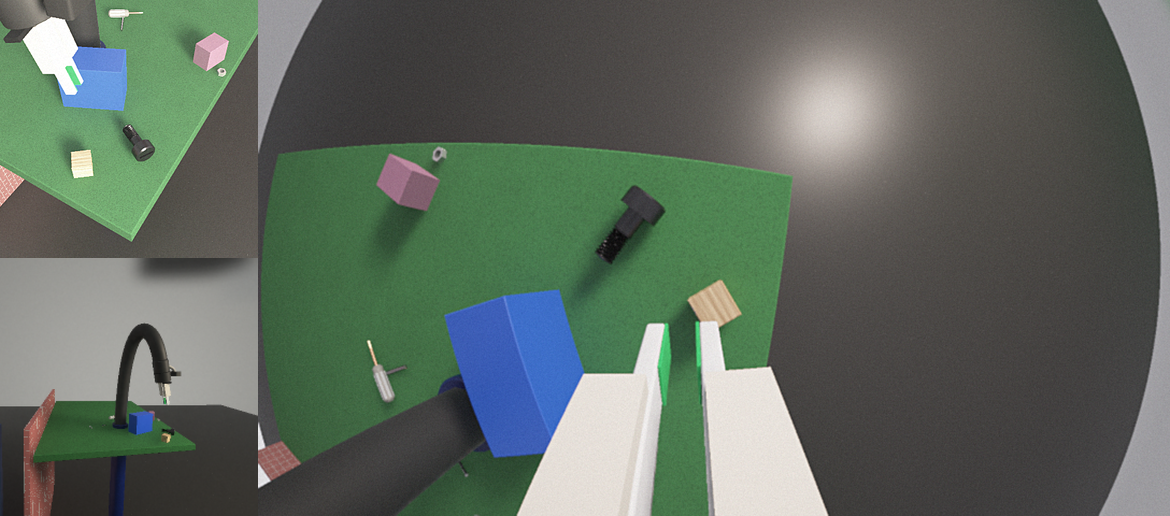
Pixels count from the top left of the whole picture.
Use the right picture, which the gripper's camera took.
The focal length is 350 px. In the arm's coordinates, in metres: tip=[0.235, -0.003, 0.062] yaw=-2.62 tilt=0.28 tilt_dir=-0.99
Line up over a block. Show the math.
Block: at (714, 305)
Going straight down, the gripper lands at: (693, 305)
Offset right in the picture ≈ 0.016 m
Offset up in the picture ≈ -0.001 m
Picture right, in the arm's axes = (cos(yaw), sin(yaw)) = (cos(-2.62), sin(-2.62)) = (-0.867, -0.498)
Picture up, in the arm's axes = (-sin(yaw), cos(yaw)) = (0.498, -0.867)
Move = offset right × picture right + offset up × picture up = 0.016 × (-0.867, -0.498) + (-0.001) × (0.498, -0.867) = (-0.014, -0.007) m
New position = tip + move = (0.235, -0.003) + (-0.014, -0.007) = (0.221, -0.010) m
Distance to move = √((-0.014)² + (-0.007)²) = 0.016 m
Lined up before the move (within 0.02 m)? 0.016 < 0.02, so yes
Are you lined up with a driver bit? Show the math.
Driver bit: at (397, 370)
Going straight down, the gripper lands at: (693, 305)
Offset right in the picture ≈ -0.387 m
Offset up in the picture ≈ -0.086 m
Picture right, in the arm's axes = (cos(yaw), sin(yaw)) = (cos(-2.62), sin(-2.62)) = (-0.867, -0.498)
Picture up, in the arm's axes = (-sin(yaw), cos(yaw)) = (0.498, -0.867)
Move = offset right × picture right + offset up × picture up = -0.387 × (-0.867, -0.498) + (-0.086) × (0.498, -0.867) = (0.293, 0.267) m
New position = tip + move = (0.235, -0.003) + (0.293, 0.267) = (0.528, 0.264) m
Distance to move = √(0.293² + 0.267²) = 0.396 m
Lined up (within 0.02 m)? 0.396 ≥ 0.02, so no
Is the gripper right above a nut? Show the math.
Nut: at (438, 152)
Going straight down, the gripper lands at: (693, 305)
Offset right in the picture ≈ -0.301 m
Offset up in the picture ≈ 0.176 m
Picture right, in the arm's axes = (cos(yaw), sin(yaw)) = (cos(-2.62), sin(-2.62)) = (-0.867, -0.498)
Picture up, in the arm's axes = (-sin(yaw), cos(yaw)) = (0.498, -0.867)
Move = offset right × picture right + offset up × picture up = -0.301 × (-0.867, -0.498) + 0.176 × (0.498, -0.867) = (0.349, -0.003) m
New position = tip + move = (0.235, -0.003) + (0.349, -0.003) = (0.584, -0.006) m
Distance to move = √(0.349² + (-0.003)²) = 0.349 m
Lined up (within 0.02 m)? 0.349 ≥ 0.02, so no
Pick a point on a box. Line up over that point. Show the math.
Box: at (517, 368)
Going straight down, the gripper lands at: (693, 305)
Offset right in the picture ≈ -0.125 m
Offset up in the picture ≈ -0.037 m
Picture right, in the arm's axes = (cos(yaw), sin(yaw)) = (cos(-2.62), sin(-2.62)) = (-0.867, -0.498)
Picture up, in the arm's axes = (-sin(yaw), cos(yaw)) = (0.498, -0.867)
Move = offset right × picture right + offset up × picture up = -0.125 × (-0.867, -0.498) + (-0.037) × (0.498, -0.867) = (0.090, 0.094) m
New position = tip + move = (0.235, -0.003) + (0.090, 0.094) = (0.325, 0.091) m
Distance to move = √(0.090² + 0.094²) = 0.130 m
Lined up before the move (within 0.02 m)? 0.130 ≥ 0.02, so no
